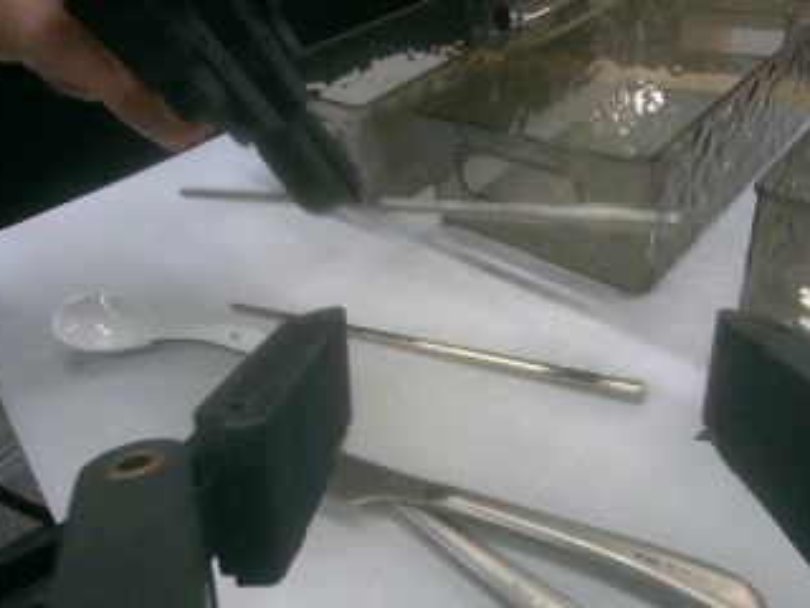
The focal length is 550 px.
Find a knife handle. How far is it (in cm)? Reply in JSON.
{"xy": [512, 583], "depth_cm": 18.2}
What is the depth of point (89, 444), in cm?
26.5
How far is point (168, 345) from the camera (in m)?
0.31
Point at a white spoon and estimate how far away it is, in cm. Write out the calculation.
Position in the image: (99, 323)
Endpoints: (51, 322), (226, 324)
Span in pixels = √((226 − 51)² + (324 − 322)²) = 175 px
True span ≈ 9.8 cm
Distance from the camera = focal length × true span / span in pixels = 550 × 9.8 / 175 = 30.8 cm
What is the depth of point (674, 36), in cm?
44.3
